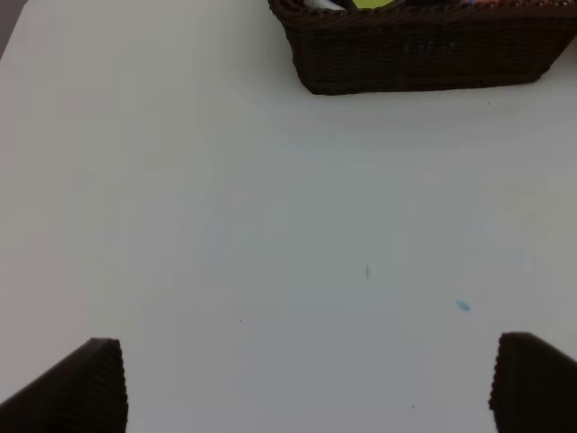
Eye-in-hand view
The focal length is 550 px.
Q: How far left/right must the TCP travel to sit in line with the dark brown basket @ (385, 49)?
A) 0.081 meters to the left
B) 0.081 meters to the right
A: B
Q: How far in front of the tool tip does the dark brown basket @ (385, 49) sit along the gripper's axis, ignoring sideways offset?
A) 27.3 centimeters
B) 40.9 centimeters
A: B
